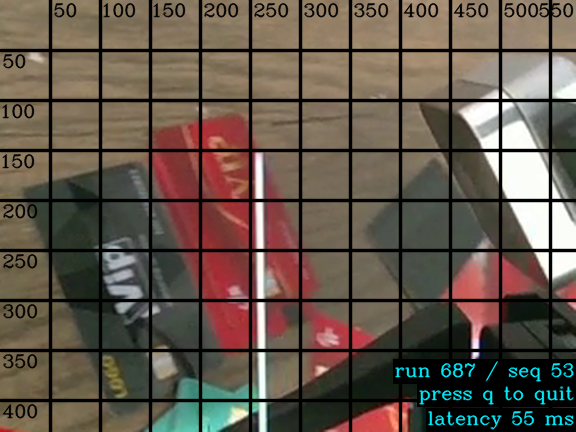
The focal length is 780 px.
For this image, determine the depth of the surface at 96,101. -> 11.9 inches
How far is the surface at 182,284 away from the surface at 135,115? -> 2.8 inches
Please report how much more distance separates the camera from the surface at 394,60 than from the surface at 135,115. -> 5.3 inches
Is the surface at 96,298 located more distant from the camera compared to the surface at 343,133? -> no
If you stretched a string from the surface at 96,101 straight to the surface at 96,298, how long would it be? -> 3.1 inches
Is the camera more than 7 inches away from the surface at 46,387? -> yes
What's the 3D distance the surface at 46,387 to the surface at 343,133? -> 8.0 inches
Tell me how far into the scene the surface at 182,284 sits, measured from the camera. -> 11.7 inches
